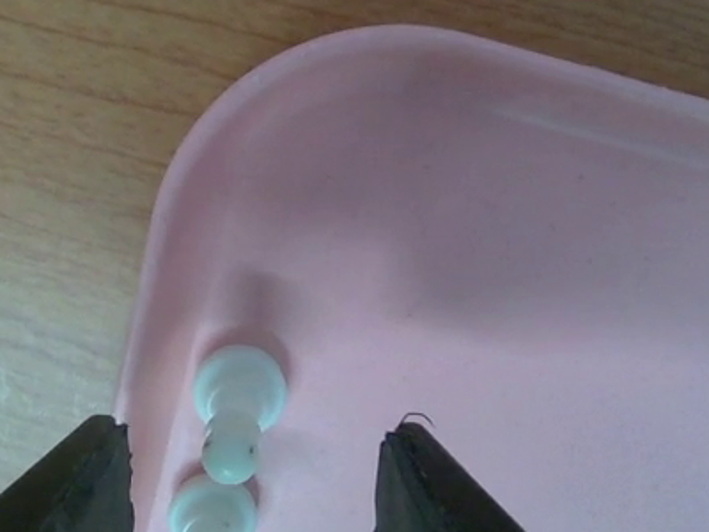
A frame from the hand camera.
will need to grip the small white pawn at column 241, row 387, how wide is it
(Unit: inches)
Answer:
0.5 inches
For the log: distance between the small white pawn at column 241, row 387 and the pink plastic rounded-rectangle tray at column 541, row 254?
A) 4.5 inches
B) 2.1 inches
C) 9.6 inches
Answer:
B) 2.1 inches
